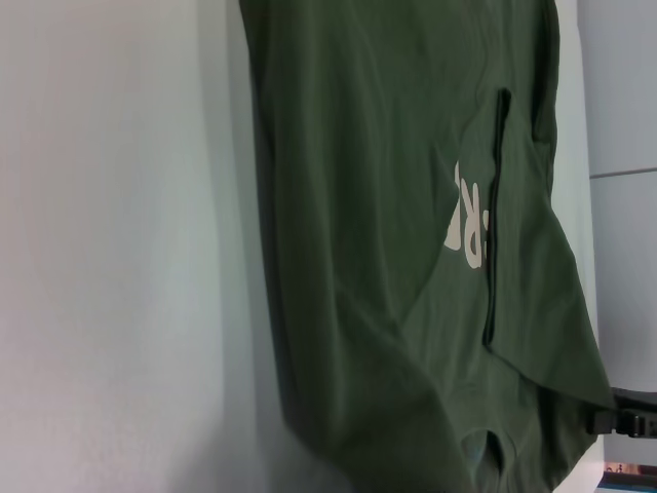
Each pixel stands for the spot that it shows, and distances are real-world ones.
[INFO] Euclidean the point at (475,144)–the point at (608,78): 601 mm
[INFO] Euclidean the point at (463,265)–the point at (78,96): 247 mm
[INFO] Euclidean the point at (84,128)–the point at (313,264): 77 mm
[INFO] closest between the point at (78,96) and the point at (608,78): The point at (78,96)
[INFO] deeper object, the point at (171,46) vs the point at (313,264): The point at (313,264)
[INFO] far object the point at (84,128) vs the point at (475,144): The point at (475,144)
